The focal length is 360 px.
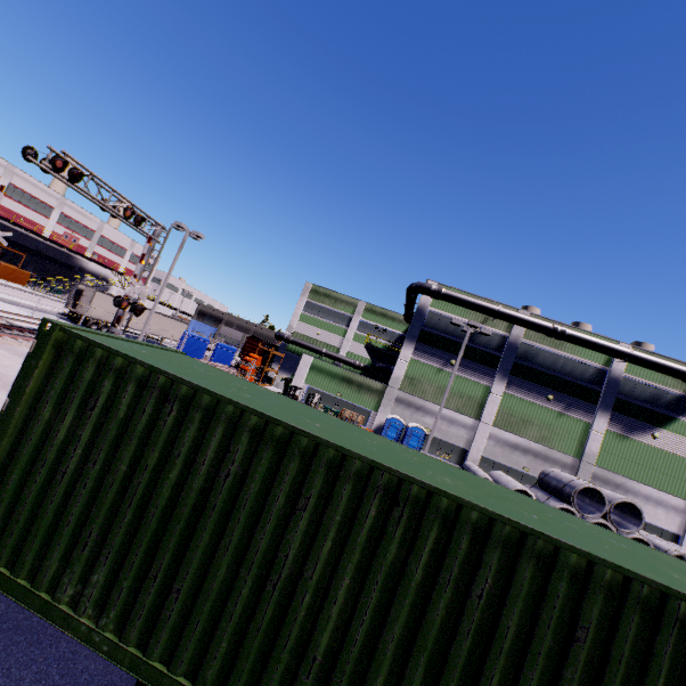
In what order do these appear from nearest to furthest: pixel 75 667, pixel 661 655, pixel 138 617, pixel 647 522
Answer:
pixel 661 655 → pixel 138 617 → pixel 75 667 → pixel 647 522

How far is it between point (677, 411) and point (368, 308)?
32.3 meters

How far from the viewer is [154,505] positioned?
3223 millimetres

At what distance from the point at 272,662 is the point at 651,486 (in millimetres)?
35430

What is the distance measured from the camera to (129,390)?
3.45 meters

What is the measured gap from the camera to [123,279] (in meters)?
74.4

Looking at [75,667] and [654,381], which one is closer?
[75,667]

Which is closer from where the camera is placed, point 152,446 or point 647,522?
point 152,446

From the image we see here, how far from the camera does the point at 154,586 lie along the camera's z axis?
3.12m

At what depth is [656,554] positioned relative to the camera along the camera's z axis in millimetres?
4051

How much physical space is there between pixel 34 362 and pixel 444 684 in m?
4.55

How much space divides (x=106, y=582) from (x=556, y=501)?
1045 inches

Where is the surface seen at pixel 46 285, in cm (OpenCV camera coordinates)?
(-4414, -848, 5440)

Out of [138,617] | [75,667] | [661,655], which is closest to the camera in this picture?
[661,655]

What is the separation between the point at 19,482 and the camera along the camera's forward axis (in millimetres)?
3483

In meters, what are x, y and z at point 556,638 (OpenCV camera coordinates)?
(1.57, 2.18, 2.65)

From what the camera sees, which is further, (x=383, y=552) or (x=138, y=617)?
(x=138, y=617)

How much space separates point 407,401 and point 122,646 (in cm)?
2900

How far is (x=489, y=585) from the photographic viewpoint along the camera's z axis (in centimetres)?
277

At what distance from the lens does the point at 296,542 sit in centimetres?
302

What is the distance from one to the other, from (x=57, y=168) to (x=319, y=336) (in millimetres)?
35689

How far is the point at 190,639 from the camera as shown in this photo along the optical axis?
9.82ft

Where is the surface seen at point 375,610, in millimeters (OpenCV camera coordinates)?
(258, 2117, 2853)
